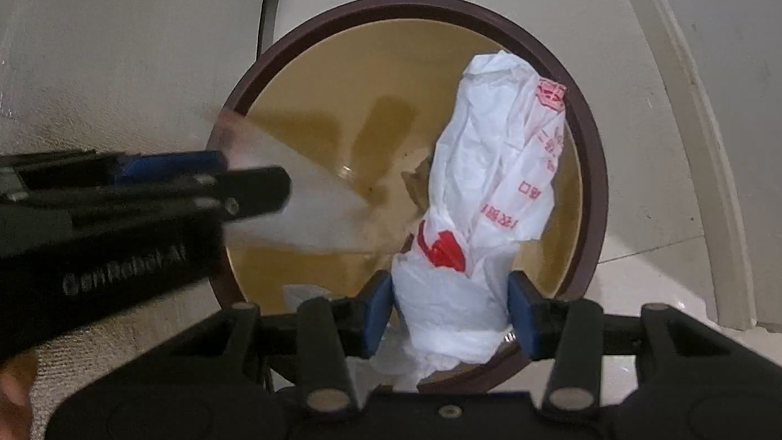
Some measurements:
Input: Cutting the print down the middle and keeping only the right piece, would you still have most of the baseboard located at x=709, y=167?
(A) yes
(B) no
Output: A
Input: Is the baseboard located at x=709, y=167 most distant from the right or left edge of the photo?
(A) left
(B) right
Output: A
